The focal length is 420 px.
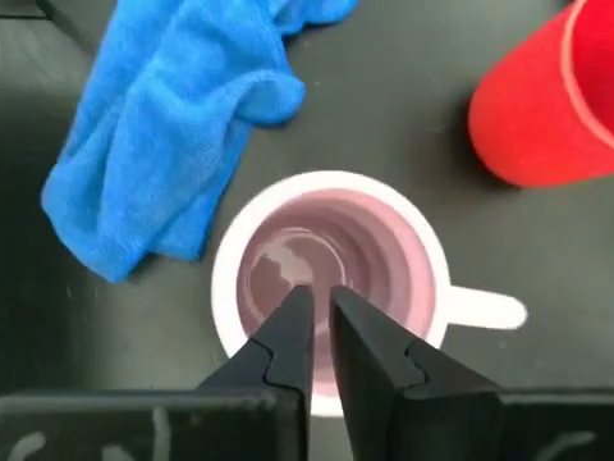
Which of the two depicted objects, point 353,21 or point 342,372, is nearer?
point 342,372

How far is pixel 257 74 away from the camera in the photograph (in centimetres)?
22.1

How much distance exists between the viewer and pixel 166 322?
0.227 m

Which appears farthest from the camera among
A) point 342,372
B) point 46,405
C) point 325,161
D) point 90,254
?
point 325,161

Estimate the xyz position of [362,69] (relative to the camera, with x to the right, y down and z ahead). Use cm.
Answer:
(3.4, -9.8, 25.6)

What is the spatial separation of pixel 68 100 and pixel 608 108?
11.92 inches

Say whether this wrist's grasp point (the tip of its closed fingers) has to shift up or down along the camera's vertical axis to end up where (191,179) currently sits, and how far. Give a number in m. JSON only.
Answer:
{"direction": "up", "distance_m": 0.047}

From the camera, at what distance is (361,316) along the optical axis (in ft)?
0.275

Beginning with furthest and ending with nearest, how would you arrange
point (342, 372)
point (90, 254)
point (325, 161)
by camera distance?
point (325, 161)
point (90, 254)
point (342, 372)

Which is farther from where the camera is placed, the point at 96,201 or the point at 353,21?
the point at 353,21

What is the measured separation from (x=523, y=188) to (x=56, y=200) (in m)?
0.267

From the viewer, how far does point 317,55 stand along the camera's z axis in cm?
25.3

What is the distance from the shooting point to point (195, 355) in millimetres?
228

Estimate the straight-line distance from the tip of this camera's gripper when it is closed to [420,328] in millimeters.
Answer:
54

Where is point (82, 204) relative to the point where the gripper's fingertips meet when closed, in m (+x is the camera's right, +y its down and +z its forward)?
(-0.117, -0.033, 0.091)

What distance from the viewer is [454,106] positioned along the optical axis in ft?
0.861

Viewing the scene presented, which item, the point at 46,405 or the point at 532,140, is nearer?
the point at 46,405

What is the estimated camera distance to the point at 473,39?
10.58 inches

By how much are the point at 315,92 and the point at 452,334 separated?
0.543 feet

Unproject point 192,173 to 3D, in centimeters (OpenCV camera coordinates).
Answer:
(-6.2, -3.0, 21.9)

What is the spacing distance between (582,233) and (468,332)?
0.098 metres

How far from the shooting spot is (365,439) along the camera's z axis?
76 mm

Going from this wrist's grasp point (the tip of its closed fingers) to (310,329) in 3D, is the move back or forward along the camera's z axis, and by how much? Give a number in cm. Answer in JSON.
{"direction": "back", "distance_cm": 3.0}

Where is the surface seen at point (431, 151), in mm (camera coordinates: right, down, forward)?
(76, -48, 258)

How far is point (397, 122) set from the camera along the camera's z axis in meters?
0.256

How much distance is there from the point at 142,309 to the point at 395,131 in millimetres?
181

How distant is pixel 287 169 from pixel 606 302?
0.703 ft
